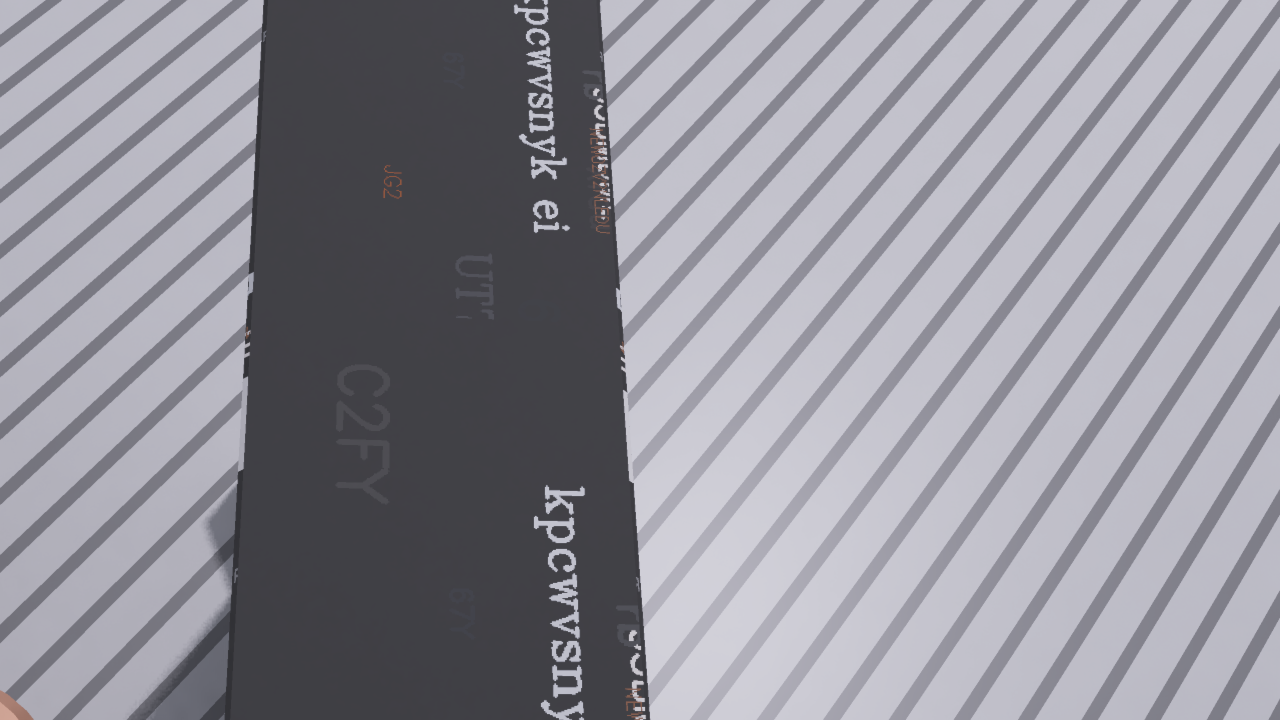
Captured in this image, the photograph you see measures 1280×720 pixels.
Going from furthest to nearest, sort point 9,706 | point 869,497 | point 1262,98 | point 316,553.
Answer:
1. point 1262,98
2. point 869,497
3. point 9,706
4. point 316,553

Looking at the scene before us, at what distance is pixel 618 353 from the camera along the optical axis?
0.343 m

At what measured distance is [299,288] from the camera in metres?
0.340

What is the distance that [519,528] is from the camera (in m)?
0.321

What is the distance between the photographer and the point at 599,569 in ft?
1.047

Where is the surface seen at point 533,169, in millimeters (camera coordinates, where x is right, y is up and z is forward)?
(-18, 32, 362)

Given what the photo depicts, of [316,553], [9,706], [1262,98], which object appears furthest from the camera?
[1262,98]

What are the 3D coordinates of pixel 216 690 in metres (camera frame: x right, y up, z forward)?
(-0.123, -0.096, 0.626)

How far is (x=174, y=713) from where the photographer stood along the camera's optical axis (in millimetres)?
620

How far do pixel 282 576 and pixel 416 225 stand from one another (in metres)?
0.069

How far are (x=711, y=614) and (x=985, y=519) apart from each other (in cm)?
10.1

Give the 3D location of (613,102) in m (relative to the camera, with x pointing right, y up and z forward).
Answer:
(-0.010, 0.094, 0.783)

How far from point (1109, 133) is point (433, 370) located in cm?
52.9

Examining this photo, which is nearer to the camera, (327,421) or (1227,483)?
(327,421)

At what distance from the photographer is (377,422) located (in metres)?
0.328

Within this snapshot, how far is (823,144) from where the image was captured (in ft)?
2.583

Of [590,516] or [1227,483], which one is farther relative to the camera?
[1227,483]

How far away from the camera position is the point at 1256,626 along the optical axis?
694 mm

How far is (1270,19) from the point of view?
864 millimetres

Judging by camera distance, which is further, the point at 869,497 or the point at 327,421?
the point at 869,497

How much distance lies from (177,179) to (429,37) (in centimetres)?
37.6

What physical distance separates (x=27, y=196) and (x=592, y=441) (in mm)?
439
